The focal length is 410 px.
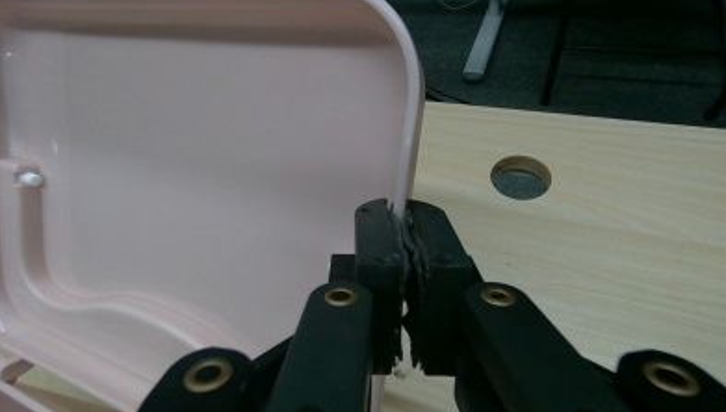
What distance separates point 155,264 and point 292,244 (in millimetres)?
82

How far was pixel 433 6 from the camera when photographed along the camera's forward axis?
1.623 meters

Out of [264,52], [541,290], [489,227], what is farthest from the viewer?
[489,227]

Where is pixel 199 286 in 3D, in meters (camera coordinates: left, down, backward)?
(0.081, 0.040, -0.199)

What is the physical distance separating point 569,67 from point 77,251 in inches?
55.35

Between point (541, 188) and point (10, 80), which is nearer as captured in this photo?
point (10, 80)

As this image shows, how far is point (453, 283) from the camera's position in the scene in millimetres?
77

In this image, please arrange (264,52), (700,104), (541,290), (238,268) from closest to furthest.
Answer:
(264,52) < (238,268) < (541,290) < (700,104)

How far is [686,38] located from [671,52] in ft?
0.356

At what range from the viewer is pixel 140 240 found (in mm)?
210

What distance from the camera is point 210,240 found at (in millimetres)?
195

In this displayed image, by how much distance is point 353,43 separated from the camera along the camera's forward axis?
0.495ft

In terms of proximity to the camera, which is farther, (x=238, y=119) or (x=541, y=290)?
(x=541, y=290)

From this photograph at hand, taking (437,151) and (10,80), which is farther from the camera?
(437,151)

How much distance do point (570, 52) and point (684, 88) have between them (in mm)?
333

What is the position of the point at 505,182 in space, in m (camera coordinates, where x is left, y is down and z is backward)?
(-0.125, -0.020, -0.353)

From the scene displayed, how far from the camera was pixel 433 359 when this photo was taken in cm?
8.0

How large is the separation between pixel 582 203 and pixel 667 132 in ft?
0.361

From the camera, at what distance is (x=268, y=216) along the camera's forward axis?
0.183 metres

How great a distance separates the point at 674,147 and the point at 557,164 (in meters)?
0.095

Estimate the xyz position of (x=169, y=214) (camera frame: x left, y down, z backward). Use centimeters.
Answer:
(9.7, 0.4, -20.2)

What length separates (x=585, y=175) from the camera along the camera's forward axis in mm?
335

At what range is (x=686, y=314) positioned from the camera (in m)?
0.261
